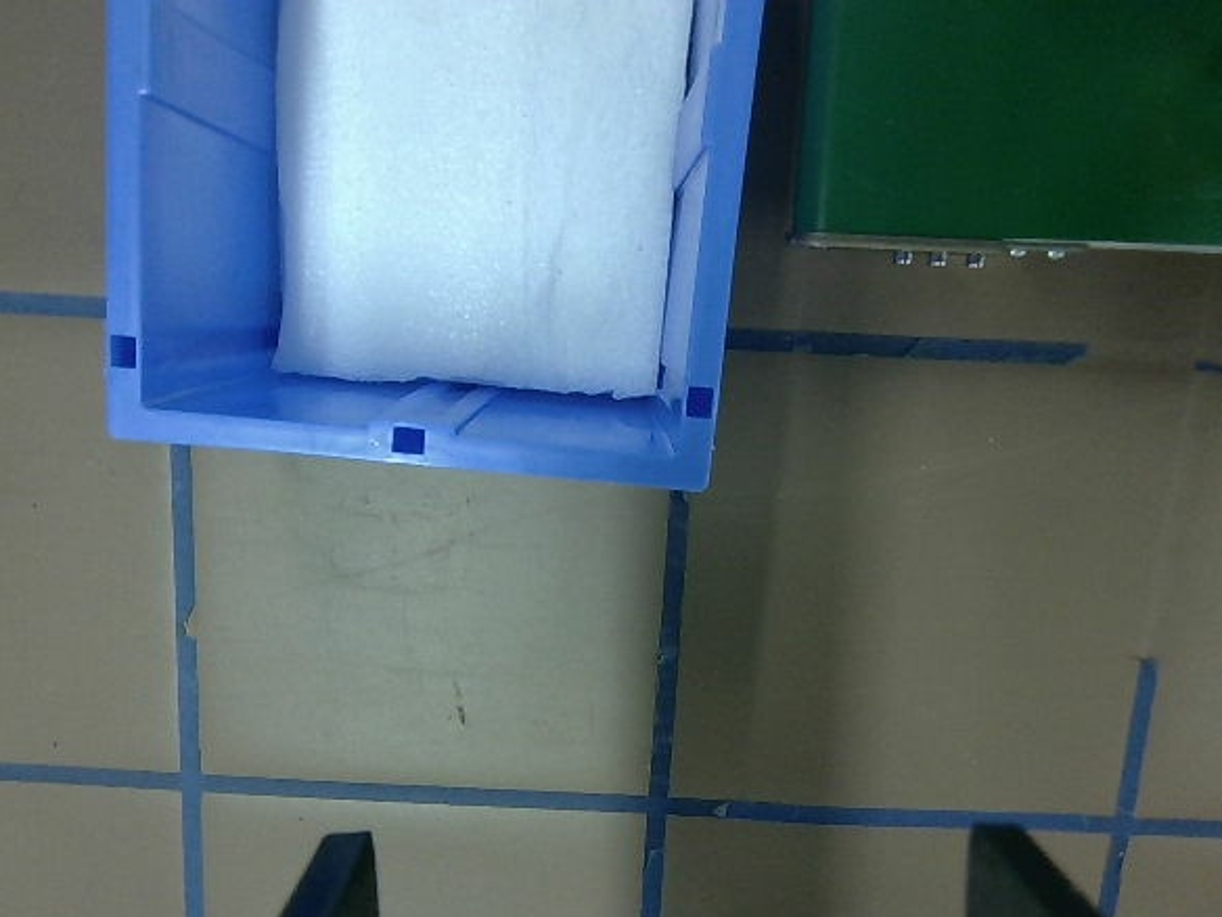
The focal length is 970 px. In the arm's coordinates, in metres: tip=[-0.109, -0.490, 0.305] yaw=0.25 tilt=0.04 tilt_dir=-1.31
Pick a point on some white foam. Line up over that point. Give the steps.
White foam: pixel (473, 147)
Spot straight below the gripper: (619, 527)
Gap right in the image ≈ -0.058 m
Gap up in the image ≈ 0.168 m
Image right, in the arm's axes = (cos(yaw), sin(yaw)) = (cos(0.25), sin(0.25)) = (0.969, 0.247)
Image up, in the arm's axes = (-sin(yaw), cos(yaw)) = (-0.247, 0.969)
Move = gap right × image right + gap up × image up = -0.058 × (0.969, 0.247) + 0.168 × (-0.247, 0.969) = (-0.098, 0.148) m
Goal = tip + move = (-0.109, -0.490) + (-0.098, 0.148) = (-0.207, -0.342) m
Length of the move = √((-0.098)² + 0.148²) = 0.178 m
Lined up already (within 0.02 m)? 0.178 ≥ 0.02, so no
